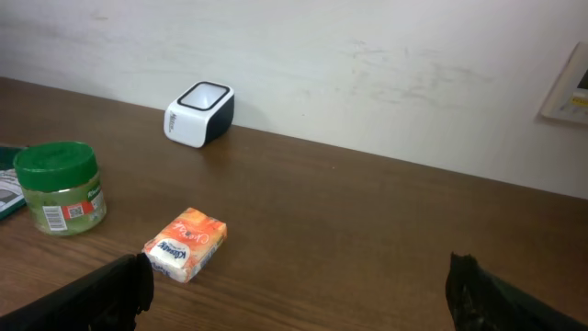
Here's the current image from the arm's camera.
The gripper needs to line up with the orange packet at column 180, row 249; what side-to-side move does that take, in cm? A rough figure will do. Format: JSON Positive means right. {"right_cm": -11}
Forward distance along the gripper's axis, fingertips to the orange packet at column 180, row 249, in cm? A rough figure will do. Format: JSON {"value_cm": 16}
